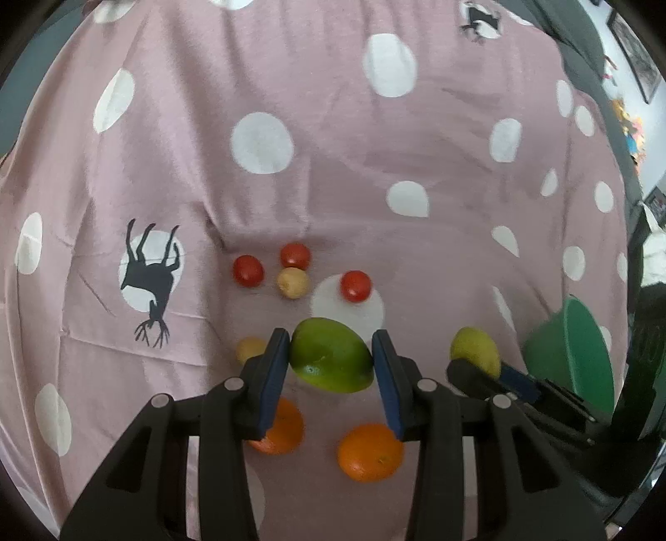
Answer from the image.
Depth of the green lime-like fruit near (331, 361) from the viewer (cm)? Tell me briefly. -> Depth: 11.0 cm.
If I drew a straight line from the spot at pixel (508, 401) to the small tan fruit near (294, 283), how long would it be (cm)? Tell me briefly. -> Approximately 17.4 cm.
At what distance from the camera does the spot at pixel (465, 210) appear (cm)? Tell me briefly. -> 34.7 cm, roughly.
Estimate the distance from the camera to the spot at pixel (319, 298). Answer in cm. Tell me briefly. -> Somewhere near 23.0 cm.
Which would the camera see as farther away: the spot at pixel (508, 401) or the small tan fruit near (294, 283)? Tell me briefly. -> The small tan fruit near (294, 283) sits farther back.
How far off is the spot at pixel (406, 248) from whoever took this picture (cm)? Tell me briefly. -> 27.4 cm from the camera.
Is the spot at pixel (384, 82) or is the spot at pixel (517, 224) the farther one from the camera? Tell me briefly. -> The spot at pixel (517, 224) is deeper.
Camera distance of the spot at pixel (256, 232) (cm)? Tell me briefly. -> Somewhere near 21.9 cm.
